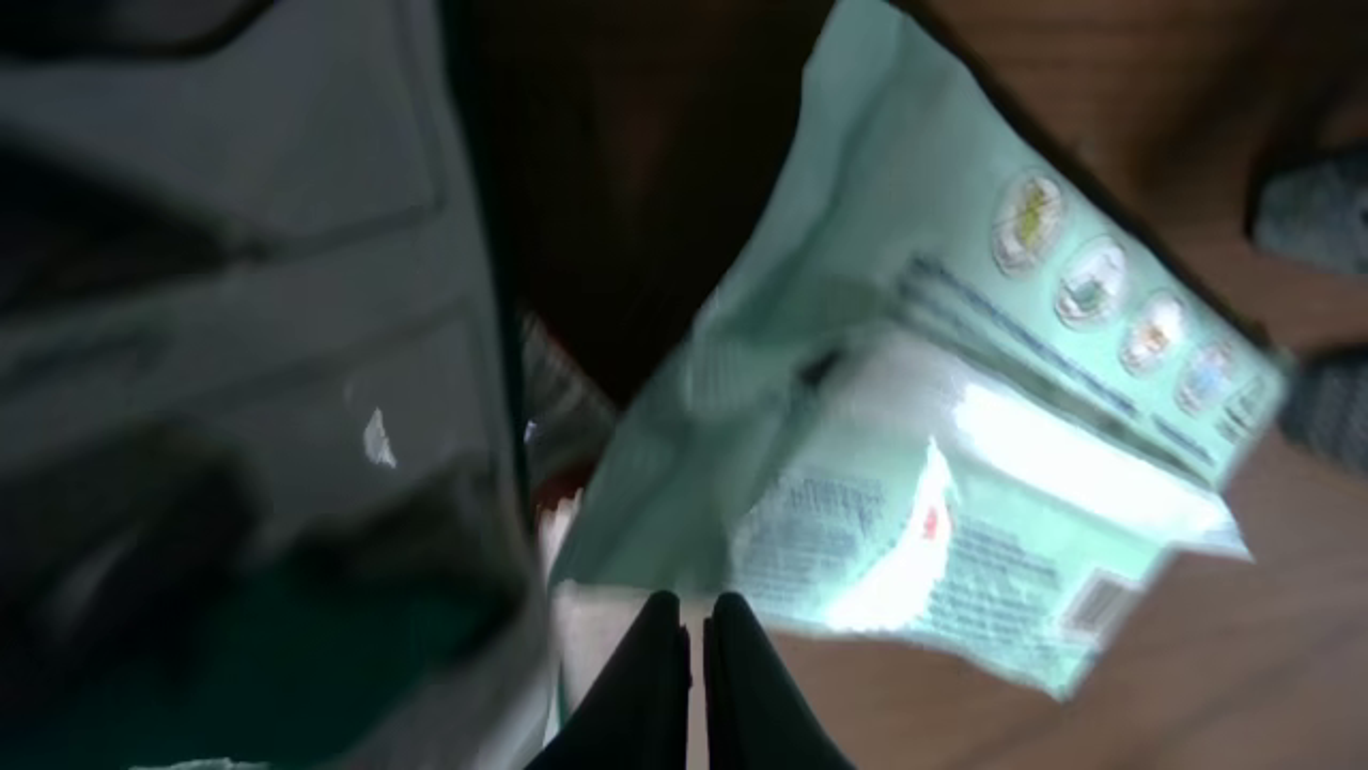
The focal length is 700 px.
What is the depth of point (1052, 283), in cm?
9.3
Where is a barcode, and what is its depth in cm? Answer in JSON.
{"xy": [1108, 595], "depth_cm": 12.9}
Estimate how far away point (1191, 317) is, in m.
0.11
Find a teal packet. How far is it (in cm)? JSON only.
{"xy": [947, 420], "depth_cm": 9.2}
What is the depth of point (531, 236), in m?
0.09
